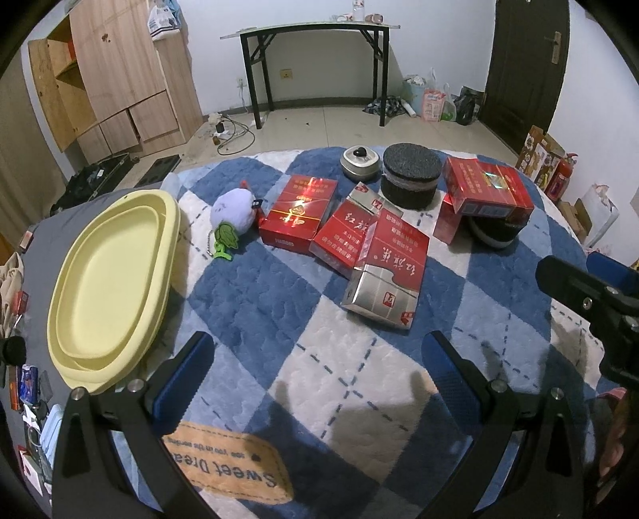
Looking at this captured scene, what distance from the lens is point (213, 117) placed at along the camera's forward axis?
60.42 inches

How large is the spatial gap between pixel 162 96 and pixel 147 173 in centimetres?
55.7

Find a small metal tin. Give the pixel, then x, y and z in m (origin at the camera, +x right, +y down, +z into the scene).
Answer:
(359,161), at (0.055, -0.129, 0.287)

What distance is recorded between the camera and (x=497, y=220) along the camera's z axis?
0.199 metres

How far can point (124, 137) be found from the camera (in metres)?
1.233

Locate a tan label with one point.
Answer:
(227, 469)

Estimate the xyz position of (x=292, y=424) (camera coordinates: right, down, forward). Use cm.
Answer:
(-1.9, 13.2, 17.2)

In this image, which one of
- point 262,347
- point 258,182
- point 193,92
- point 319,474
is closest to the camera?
point 319,474

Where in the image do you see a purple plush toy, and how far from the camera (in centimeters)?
(236,210), 24.7 centimeters

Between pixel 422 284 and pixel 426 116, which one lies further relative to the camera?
pixel 426 116

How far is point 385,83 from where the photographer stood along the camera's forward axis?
44.25 inches

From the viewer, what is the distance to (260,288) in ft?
0.784

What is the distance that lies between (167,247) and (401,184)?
0.861 ft

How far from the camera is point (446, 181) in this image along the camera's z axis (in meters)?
0.211

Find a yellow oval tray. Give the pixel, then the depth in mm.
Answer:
(107,279), 251 mm

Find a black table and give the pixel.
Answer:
(315,27)

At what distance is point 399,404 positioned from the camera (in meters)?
0.172

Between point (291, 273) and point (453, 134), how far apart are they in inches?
70.89

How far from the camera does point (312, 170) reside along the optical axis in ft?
1.077

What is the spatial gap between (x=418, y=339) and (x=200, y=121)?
83.44 inches

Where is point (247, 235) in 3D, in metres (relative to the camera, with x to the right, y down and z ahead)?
(-0.077, -0.032, 0.269)

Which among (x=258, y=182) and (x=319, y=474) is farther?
(x=258, y=182)
